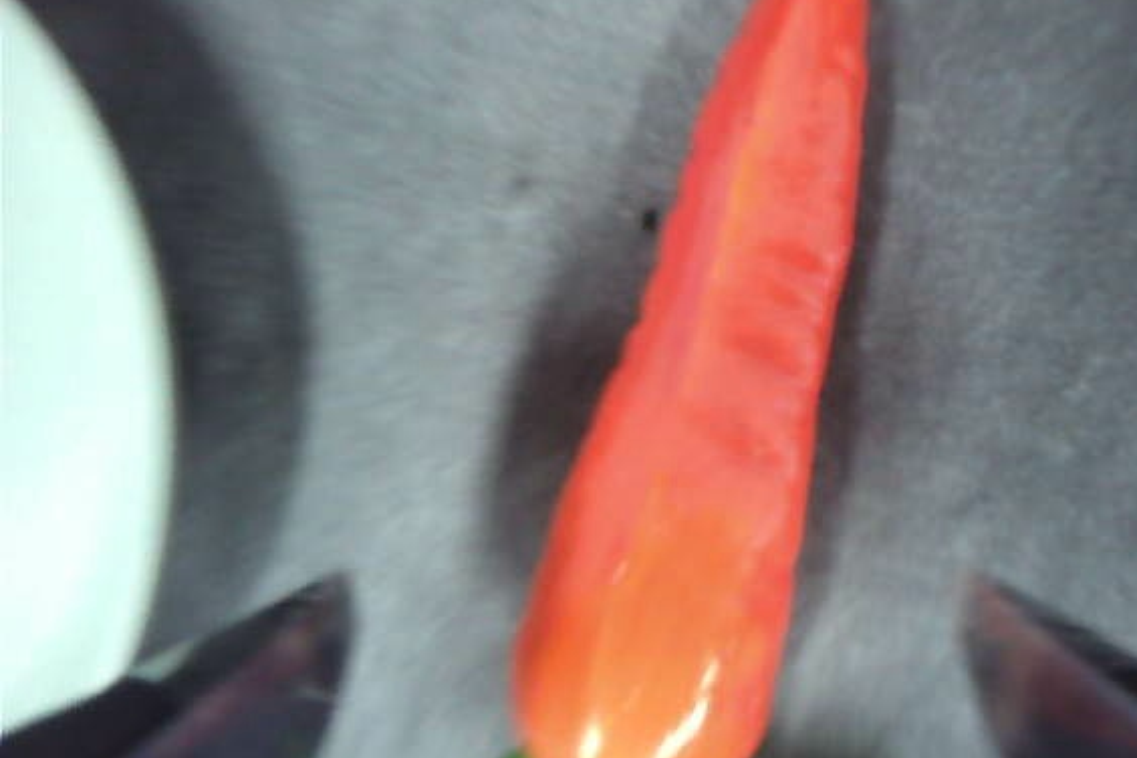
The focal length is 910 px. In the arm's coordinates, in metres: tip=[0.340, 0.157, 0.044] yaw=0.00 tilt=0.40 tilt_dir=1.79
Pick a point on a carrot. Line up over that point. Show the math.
Carrot: pixel (656, 623)
Where the gripper would land: (660, 596)
Offset right in the image ≈ 0.000 m
Offset up in the image ≈ -0.003 m
Image right, in the arm's axes = (cos(yaw), sin(yaw)) = (cos(0.00), sin(0.00)) = (1.000, 0.000)
Image up, in the arm's axes = (-sin(yaw), cos(yaw)) = (0.000, 1.000)
Move = offset right × image right + offset up × image up = 0.000 × (1.000, 0.000) + (-0.003) × (0.000, 1.000) = (0.000, -0.003) m
Goal = tip + move = (0.340, 0.157) + (0.000, -0.003) = (0.340, 0.154) m
Length of the move = √(0.000² + (-0.003)²) = 0.003 m
Already lined up (within 0.02 m)? 0.003 < 0.02, so yes
